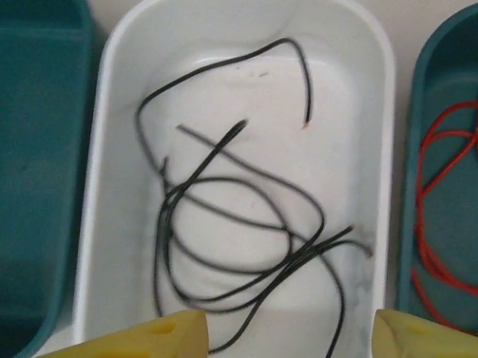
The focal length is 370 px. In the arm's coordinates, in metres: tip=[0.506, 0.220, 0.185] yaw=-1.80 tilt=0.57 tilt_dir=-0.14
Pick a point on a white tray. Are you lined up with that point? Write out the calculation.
White tray: at (387, 110)
Where the gripper would land: (302, 269)
Error right in the image: about 0.045 m
Error up in the image: about 0.089 m
Image right, in the arm's axes = (cos(yaw), sin(yaw)) = (cos(-1.80), sin(-1.80)) = (-0.227, -0.974)
Image up, in the arm's axes = (-sin(yaw), cos(yaw)) = (0.974, -0.227)
Move = error right * image right + error up * image up = 0.045 * (-0.227, -0.974) + 0.089 * (0.974, -0.227) = (0.076, -0.064) m
Target = tip + move = (0.506, 0.220) + (0.076, -0.064) = (0.582, 0.156) m
Distance to move = sqrt(0.076^2 + (-0.064)^2) = 0.099 m
Lined up (within 0.02 m)? 0.099 >= 0.02, so no
